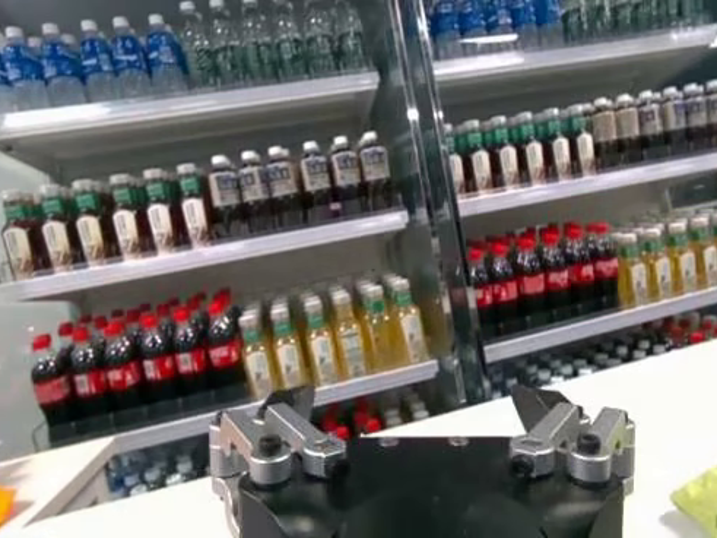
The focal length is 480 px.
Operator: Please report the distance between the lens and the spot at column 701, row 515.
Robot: 12.8 in or so.
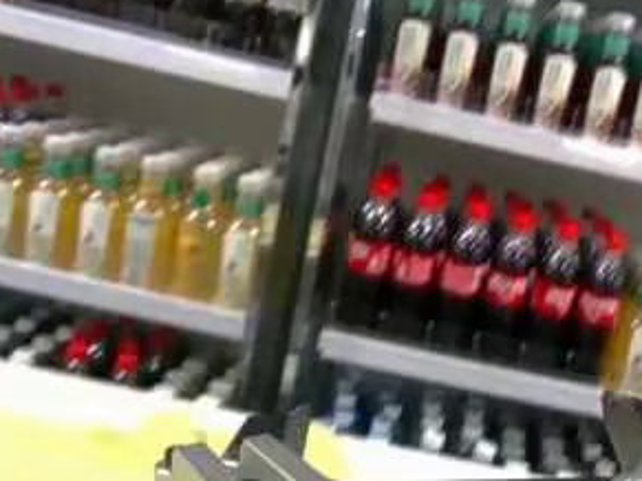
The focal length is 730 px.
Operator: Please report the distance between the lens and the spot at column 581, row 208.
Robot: 51.7 in or so.
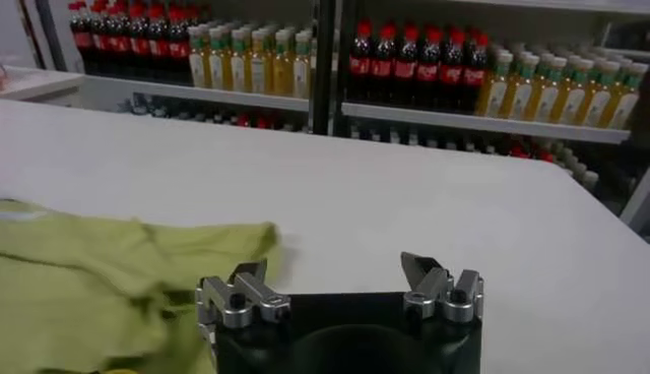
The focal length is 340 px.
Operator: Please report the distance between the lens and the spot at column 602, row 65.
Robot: 38.0 in or so.
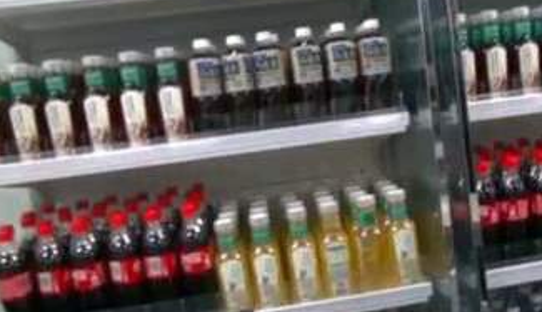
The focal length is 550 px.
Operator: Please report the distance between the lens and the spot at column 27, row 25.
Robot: 53.1 in or so.
